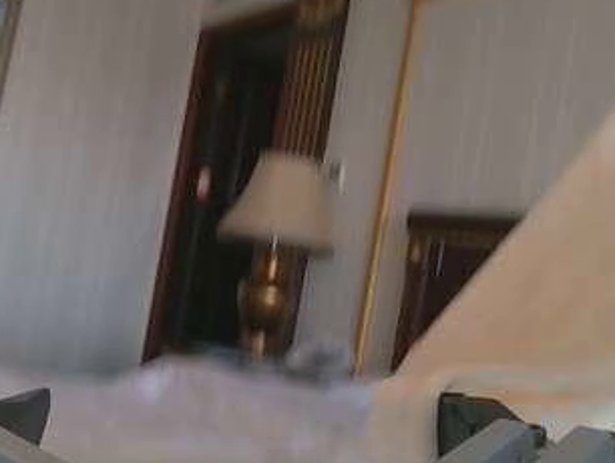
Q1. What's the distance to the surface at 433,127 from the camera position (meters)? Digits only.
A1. 2.74

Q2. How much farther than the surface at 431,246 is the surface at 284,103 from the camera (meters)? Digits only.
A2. 0.85

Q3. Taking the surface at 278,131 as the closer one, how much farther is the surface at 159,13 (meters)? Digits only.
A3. 0.61

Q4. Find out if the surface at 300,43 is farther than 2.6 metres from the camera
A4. Yes.

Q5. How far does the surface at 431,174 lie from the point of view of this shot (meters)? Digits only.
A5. 2.70

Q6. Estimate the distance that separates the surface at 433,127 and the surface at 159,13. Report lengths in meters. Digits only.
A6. 1.90

